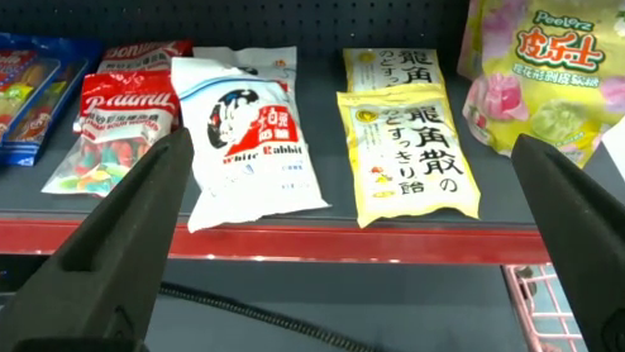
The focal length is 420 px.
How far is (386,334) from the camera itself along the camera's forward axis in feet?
1.936

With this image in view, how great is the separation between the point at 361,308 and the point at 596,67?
432 millimetres

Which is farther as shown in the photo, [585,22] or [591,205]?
[585,22]

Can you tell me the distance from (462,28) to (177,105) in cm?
33.0

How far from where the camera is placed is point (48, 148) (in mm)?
427

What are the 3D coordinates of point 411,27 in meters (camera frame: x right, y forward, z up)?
(0.115, 0.477, 0.173)

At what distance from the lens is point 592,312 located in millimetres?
90

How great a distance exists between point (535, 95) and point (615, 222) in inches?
11.96

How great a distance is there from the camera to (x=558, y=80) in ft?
1.115

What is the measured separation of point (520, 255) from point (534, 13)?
0.671 feet

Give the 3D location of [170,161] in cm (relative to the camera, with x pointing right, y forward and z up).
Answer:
(-3.8, 11.2, 0.4)

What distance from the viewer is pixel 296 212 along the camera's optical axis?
1.187ft

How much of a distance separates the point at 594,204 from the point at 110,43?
0.553m

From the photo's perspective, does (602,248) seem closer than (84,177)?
Yes

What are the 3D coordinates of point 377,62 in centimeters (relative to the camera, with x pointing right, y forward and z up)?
(7.4, 47.1, 12.9)

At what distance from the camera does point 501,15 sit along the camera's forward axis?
1.152 ft

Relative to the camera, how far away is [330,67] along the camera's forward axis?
496mm

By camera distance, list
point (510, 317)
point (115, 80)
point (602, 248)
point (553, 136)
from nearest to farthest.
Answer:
point (602, 248)
point (553, 136)
point (115, 80)
point (510, 317)

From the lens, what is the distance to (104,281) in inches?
3.06

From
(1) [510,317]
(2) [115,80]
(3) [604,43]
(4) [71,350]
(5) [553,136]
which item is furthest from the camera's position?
(1) [510,317]

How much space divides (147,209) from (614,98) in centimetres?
37.3

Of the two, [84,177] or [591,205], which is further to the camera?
[84,177]

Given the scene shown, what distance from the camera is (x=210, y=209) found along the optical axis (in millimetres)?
343
